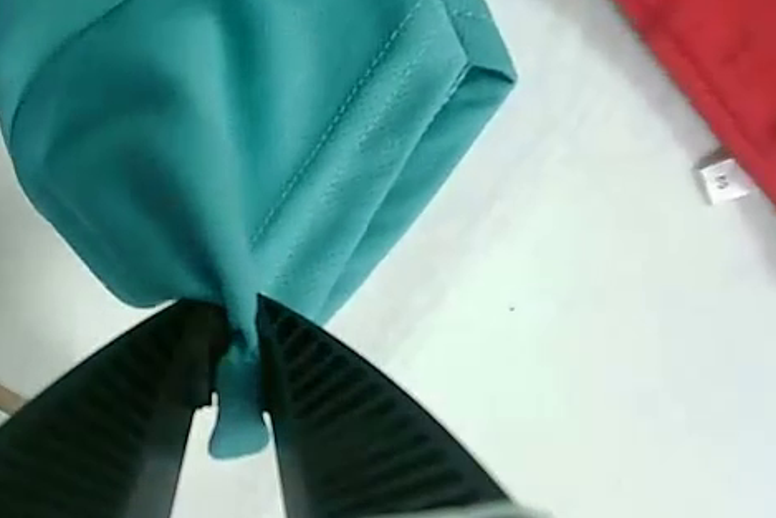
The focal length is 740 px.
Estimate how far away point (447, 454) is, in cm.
9.2
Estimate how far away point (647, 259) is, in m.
0.236
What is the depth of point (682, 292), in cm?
24.0
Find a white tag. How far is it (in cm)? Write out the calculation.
Location: (727, 182)
Opposite edges: (706, 188), (744, 173)
Apparent size = √((744 - 706)² + (188 - 173)²) = 41 px
Physical size ≈ 1.2 cm
Distance = focal length × physical size / apparent size = 740 × 1.2 / 41 = 21.7 cm
